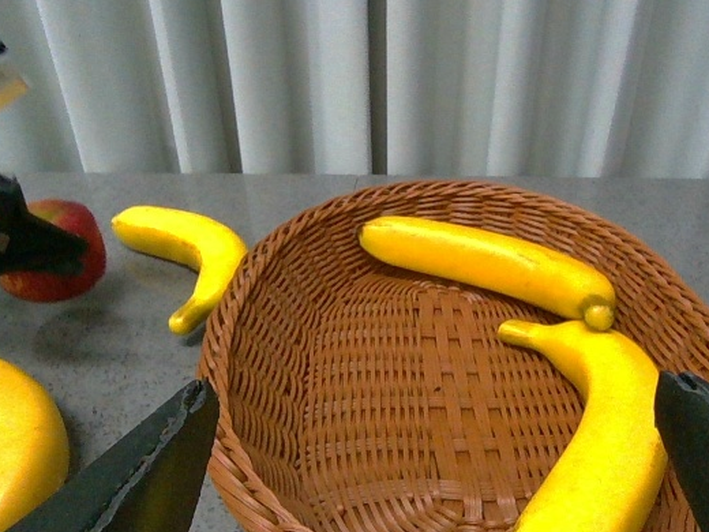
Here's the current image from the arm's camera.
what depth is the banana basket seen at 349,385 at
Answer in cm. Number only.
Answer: 31.5
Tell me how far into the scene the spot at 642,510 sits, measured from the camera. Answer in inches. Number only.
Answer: 8.1
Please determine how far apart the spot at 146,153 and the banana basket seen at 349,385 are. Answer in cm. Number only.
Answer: 50.2
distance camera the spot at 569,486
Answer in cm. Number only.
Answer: 21.0
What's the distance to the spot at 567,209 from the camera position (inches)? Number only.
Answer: 15.2
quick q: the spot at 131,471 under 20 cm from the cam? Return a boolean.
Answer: True
